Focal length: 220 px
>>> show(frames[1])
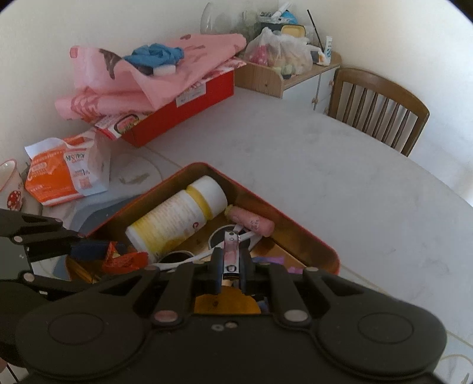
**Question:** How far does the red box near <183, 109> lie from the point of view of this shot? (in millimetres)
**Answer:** around 401 mm

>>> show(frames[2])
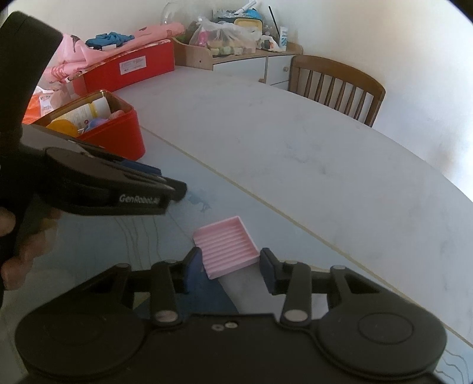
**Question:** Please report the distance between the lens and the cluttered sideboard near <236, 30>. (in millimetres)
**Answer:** around 582 mm

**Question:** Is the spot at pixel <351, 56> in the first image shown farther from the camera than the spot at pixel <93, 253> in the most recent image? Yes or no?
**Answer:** yes

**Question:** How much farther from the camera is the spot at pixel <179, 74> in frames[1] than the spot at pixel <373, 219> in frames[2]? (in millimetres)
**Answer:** 90 mm

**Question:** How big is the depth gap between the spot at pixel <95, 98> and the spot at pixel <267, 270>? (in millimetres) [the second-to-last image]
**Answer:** around 155 mm

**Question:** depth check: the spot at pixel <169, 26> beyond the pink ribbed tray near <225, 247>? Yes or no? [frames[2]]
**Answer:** yes

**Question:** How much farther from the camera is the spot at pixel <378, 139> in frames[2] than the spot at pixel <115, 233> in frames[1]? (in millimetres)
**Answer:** 115 mm

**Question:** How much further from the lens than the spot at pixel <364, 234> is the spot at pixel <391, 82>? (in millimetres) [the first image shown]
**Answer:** around 389 mm

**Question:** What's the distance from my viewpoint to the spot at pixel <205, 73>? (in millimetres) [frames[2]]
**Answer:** around 530 mm

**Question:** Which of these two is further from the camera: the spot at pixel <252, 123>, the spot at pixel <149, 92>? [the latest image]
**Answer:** the spot at pixel <149, 92>

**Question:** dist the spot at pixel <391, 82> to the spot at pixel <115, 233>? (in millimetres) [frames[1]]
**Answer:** around 1032 mm

